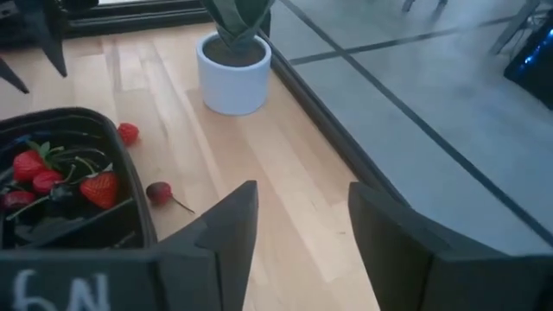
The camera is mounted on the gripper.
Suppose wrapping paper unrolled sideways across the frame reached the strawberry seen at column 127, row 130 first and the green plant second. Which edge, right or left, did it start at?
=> left
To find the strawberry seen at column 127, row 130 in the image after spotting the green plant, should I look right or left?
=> left
